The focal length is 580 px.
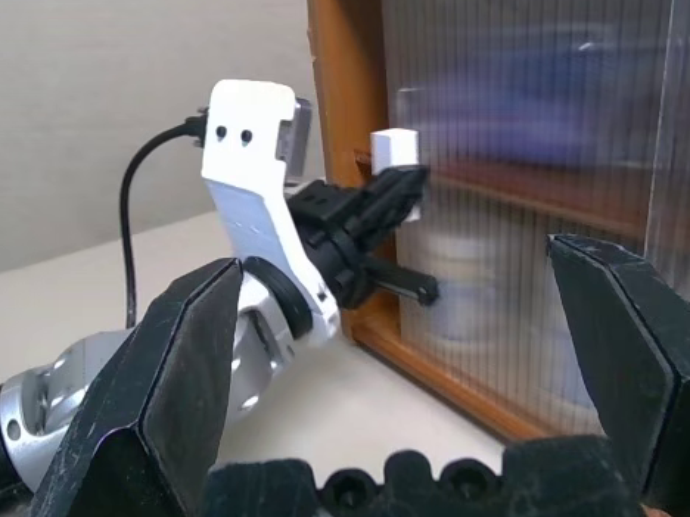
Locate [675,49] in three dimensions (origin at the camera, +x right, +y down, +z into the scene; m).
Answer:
(0.135, -0.086, 0.232)

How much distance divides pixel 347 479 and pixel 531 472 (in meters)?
0.02

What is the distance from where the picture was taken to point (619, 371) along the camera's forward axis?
0.265ft

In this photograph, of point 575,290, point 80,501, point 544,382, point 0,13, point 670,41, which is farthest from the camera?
point 0,13

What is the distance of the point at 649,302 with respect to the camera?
0.08 m

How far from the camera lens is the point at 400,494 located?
62 millimetres

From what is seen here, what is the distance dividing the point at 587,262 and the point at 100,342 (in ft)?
0.70

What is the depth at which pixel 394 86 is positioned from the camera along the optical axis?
37.0cm

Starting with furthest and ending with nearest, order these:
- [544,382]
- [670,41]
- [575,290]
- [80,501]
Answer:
[544,382] > [670,41] > [575,290] > [80,501]

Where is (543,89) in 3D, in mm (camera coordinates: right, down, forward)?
(100, -86, 287)

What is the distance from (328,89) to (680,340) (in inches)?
13.94

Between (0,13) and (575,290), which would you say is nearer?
(575,290)

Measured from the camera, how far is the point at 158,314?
8.4 cm

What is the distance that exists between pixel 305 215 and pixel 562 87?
0.463 feet

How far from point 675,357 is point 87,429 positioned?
0.07 m

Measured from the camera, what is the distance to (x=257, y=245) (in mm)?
257

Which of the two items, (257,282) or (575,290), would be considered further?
(257,282)

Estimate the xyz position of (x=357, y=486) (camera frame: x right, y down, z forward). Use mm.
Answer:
(1, 25, 64)

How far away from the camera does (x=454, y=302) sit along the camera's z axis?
38.1cm

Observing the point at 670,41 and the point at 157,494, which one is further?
the point at 670,41

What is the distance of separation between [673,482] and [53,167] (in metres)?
0.80

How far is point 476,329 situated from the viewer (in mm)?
373

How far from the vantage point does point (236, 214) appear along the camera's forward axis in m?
0.25
